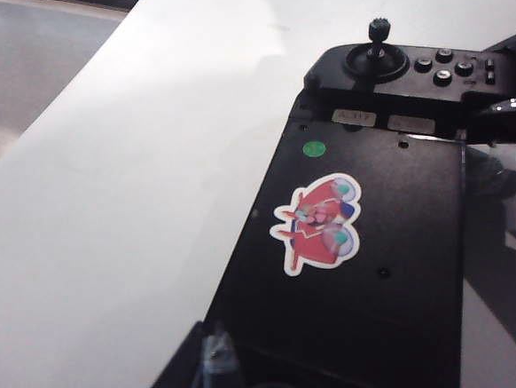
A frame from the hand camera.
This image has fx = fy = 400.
**Question:** Along the approach axis, how far is the cartoon sticker located at (x=318, y=234) ahead of the jaws? (in inches)
**Answer:** about 2.3 inches

**Question:** Check: the cartoon sticker located at (x=318, y=234) lies to the left of the end effector? (yes/no)
**Answer:** no

